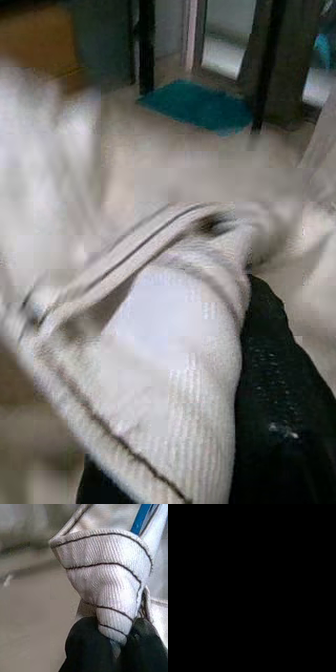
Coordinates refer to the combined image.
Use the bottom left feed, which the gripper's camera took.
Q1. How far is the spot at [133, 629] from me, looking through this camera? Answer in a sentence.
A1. The camera is separated from the spot at [133, 629] by 7.0 cm.

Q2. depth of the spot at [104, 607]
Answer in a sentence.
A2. The camera's distance to the spot at [104, 607] comes out to 7.0 cm.

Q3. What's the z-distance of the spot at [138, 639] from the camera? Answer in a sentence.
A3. In this image, the depth of the spot at [138, 639] is roughly 6.6 cm.

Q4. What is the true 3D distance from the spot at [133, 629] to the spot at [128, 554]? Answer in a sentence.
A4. From the spot at [133, 629] to the spot at [128, 554] it is 2.1 cm.

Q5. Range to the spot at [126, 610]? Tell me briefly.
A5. The spot at [126, 610] sits 6.9 cm from the camera.

